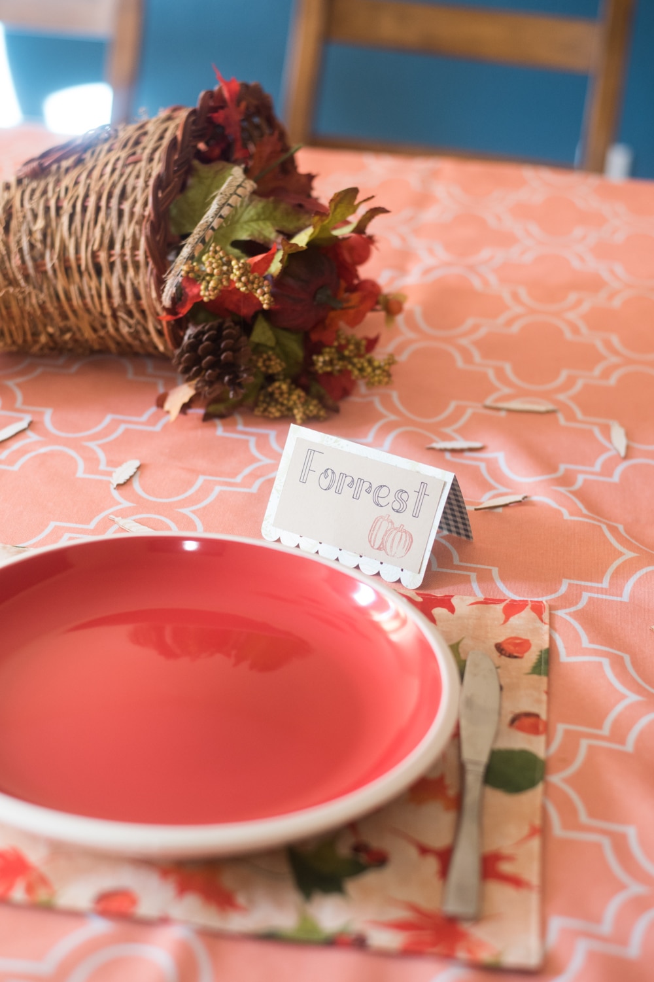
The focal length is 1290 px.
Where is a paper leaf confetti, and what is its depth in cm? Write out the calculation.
Pixel: (524, 405)
Edges: (484, 405), (556, 407)
Size in pixels = √((556 - 484)² + (407 - 405)²) = 72 px
Actual size ≈ 5.2 cm
Distance = focal length · actual size / size in pixels = 1290 · 5.2 / 72 = 93.2 cm
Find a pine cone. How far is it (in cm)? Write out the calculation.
Pixel: (215, 358)
Edges: (191, 326), (242, 394)
Size in pixels = √((242 - 191)² + (394 - 326)²) = 85 px
Actual size ≈ 5.5 cm
Distance = focal length · actual size / size in pixels = 1290 · 5.5 / 85 = 83.5 cm
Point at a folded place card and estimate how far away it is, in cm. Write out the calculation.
Pixel: (361, 506)
Edges: (275, 482), (471, 535)
Size in pixels = √((471 - 275)² + (535 - 482)²) = 203 px
Actual size ≈ 11.8 cm
Distance = focal length · actual size / size in pixels = 1290 · 11.8 / 203 = 75.0 cm
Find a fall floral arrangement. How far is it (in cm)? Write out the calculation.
Pixel: (269, 282)
Edges: (234, 78), (295, 420)
Size in pixels = √((295 - 234)² + (420 - 78)²) = 347 px
Actual size ≈ 22.6 cm
Distance = focal length · actual size / size in pixels = 1290 · 22.6 / 347 = 84.0 cm
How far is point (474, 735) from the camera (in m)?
0.627
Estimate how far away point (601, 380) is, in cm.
97.0
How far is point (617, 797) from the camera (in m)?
0.621
